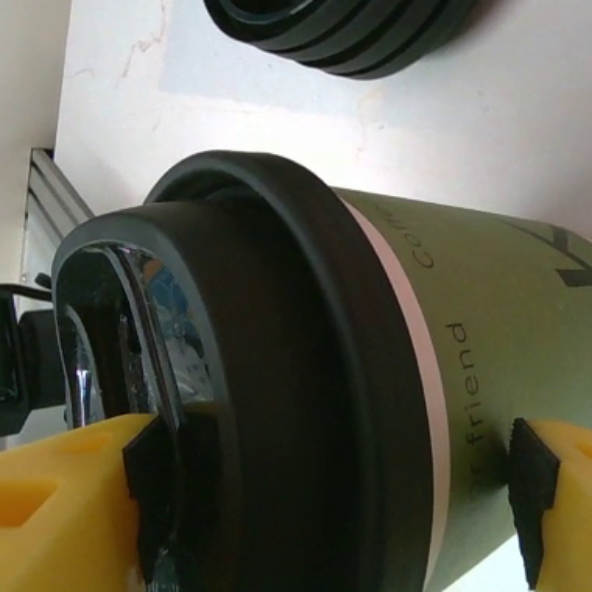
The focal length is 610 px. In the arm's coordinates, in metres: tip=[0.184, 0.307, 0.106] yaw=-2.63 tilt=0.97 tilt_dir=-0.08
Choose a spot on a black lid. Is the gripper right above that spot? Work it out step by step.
Black lid: pixel (228, 306)
Where the gripper would land: (342, 446)
Error right in the picture: about 0.002 m
Error up in the picture: about 0.023 m
Picture right, in the arm's axes = (cos(yaw), sin(yaw)) = (cos(-2.63), sin(-2.63)) = (-0.872, -0.490)
Picture up, in the arm's axes = (-sin(yaw), cos(yaw)) = (0.490, -0.872)
Move = error right * picture right + error up * picture up = 0.002 * (-0.872, -0.490) + 0.023 * (0.490, -0.872) = (0.010, -0.021) m
Goal = tip + move = (0.184, 0.307) + (0.010, -0.021) = (0.194, 0.286) m
Length of the move = sqrt(0.010^2 + (-0.021)^2) = 0.023 m
Lined up (within 0.02 m)? 0.023 >= 0.02, so no
